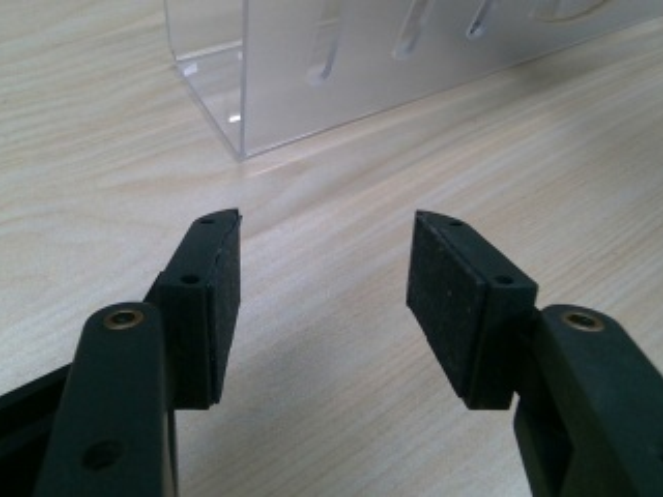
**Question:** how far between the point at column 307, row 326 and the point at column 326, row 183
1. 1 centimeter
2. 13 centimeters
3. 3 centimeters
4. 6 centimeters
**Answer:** 4. 6 centimeters

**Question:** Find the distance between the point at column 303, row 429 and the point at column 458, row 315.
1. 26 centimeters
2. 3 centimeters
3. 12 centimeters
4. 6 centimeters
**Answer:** 4. 6 centimeters

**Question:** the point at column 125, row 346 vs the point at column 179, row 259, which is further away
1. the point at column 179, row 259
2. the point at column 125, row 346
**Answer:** 1. the point at column 179, row 259

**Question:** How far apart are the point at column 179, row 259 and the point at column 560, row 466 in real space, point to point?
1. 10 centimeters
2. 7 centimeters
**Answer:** 2. 7 centimeters

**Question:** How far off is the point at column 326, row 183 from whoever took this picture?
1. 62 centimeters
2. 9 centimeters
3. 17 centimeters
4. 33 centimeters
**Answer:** 3. 17 centimeters

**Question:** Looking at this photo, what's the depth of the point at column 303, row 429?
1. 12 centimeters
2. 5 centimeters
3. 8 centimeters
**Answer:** 1. 12 centimeters

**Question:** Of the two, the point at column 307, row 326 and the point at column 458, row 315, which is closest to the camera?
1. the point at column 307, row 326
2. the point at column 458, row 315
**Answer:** 2. the point at column 458, row 315

